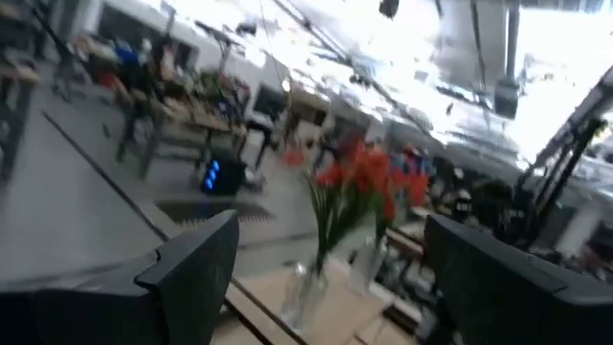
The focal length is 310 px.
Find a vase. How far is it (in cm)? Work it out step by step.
Pixel: (307, 283)
Edge pixels: (285, 290), (318, 303)
Size in pixels = √((318 - 285)² + (303 - 290)²) = 35 px
Physical size ≈ 5.6 cm
Depth = focal length · physical size / size in pixels = 310 · 5.6 / 35 = 49.6 cm
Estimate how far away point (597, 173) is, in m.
3.640
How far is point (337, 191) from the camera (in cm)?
51.0
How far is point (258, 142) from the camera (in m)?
4.287
